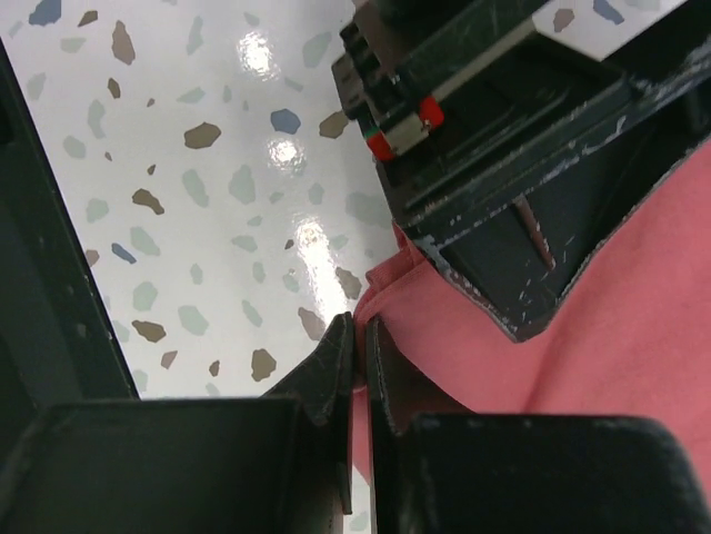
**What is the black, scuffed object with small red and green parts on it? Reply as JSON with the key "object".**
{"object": "black mechanical device, possibly another gripper"}

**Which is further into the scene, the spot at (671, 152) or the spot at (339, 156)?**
The spot at (339, 156)

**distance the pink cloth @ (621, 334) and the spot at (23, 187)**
0.319 m

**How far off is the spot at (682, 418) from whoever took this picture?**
0.204 m

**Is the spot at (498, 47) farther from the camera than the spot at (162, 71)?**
No

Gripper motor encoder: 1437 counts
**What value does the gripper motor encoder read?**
1437 counts

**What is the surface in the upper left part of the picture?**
It is a shiny white surface speckled with brown, grey-green and blue chips.

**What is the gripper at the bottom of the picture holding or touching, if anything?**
The gripper is pinching the edge of a pink cloth.

